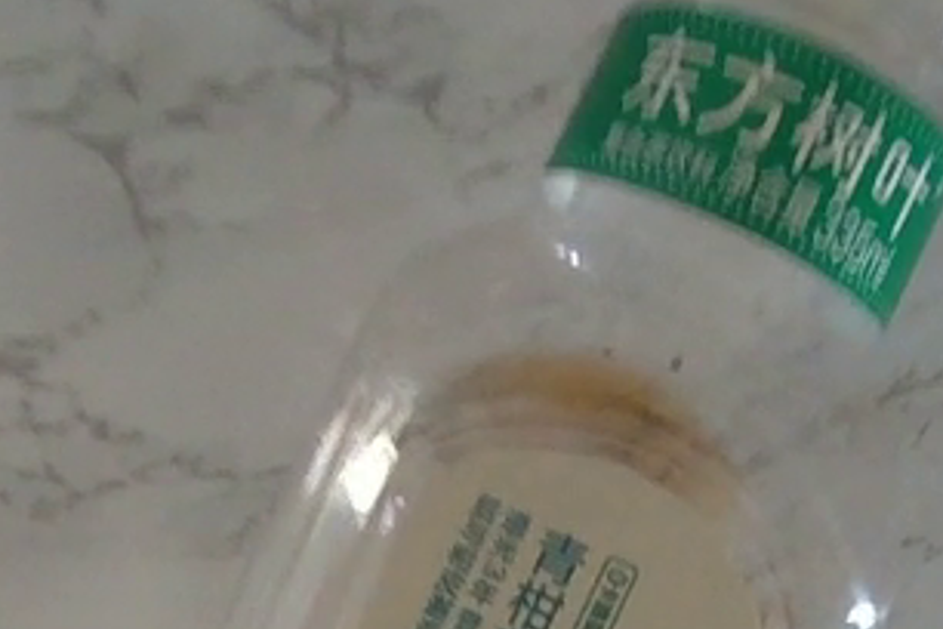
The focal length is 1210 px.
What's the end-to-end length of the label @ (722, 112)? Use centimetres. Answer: Probably 3.6 cm.
